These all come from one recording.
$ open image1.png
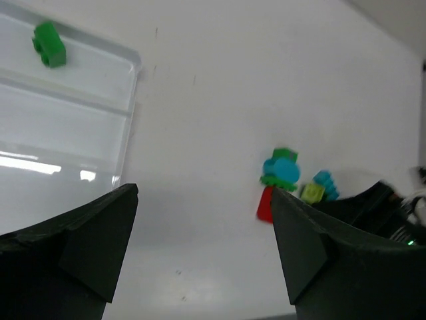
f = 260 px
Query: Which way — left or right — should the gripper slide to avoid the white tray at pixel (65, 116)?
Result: right
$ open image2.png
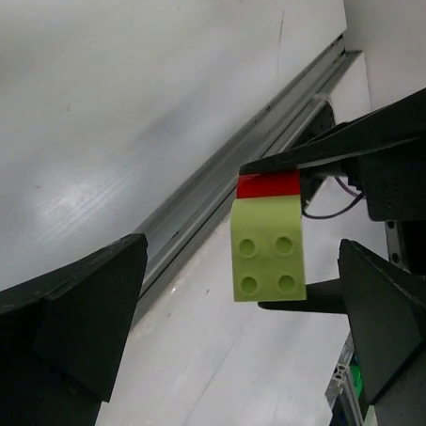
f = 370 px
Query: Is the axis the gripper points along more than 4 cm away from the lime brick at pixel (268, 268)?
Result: no
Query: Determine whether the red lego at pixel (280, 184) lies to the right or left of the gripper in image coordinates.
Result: right
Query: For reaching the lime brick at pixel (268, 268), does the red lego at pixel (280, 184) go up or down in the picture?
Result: down
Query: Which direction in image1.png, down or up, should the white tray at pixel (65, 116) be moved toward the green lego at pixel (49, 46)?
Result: up
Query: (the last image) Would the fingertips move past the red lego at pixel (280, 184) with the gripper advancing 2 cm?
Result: no
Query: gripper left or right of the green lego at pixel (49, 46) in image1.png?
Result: right
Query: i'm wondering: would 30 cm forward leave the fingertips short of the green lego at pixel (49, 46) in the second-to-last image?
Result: no
